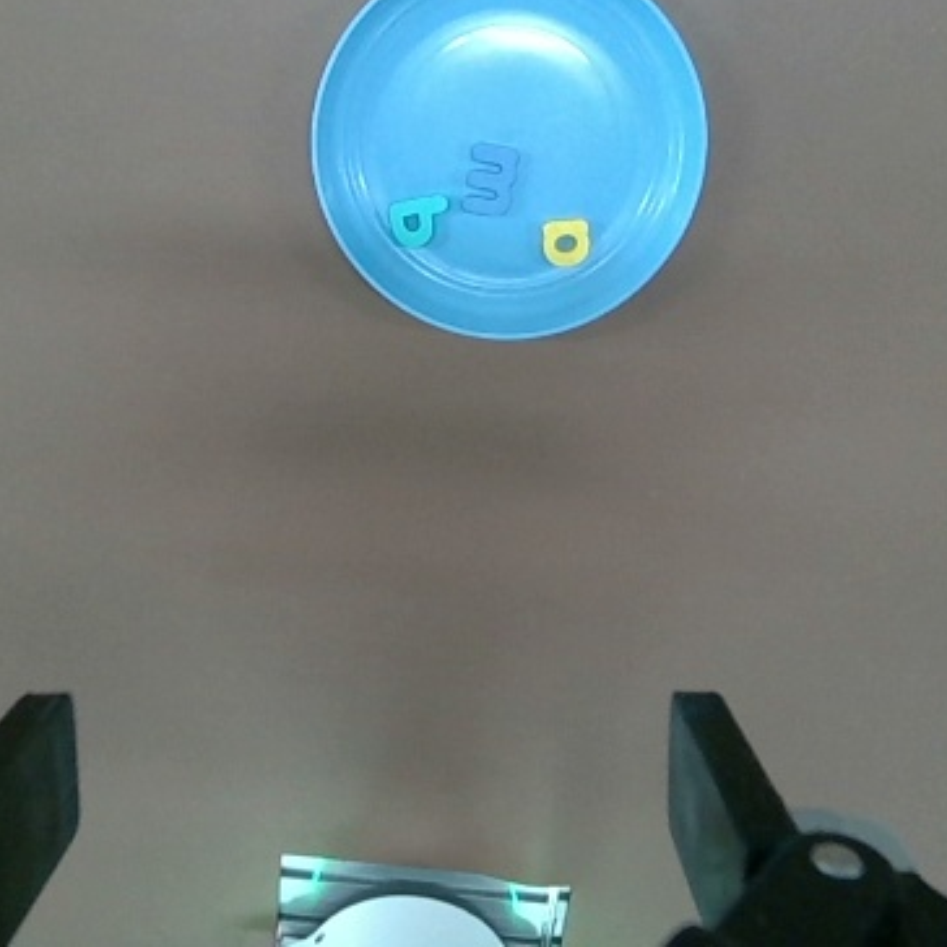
- the depth at the blue plate at <511, 37> in cm?
- 50.7 centimeters.
- Work out how much the end effector should move sideways and vertically to point at the blue plate at <511, 37>. (in cm)
- Right: 4.5 centimeters; up: 18.0 centimeters.
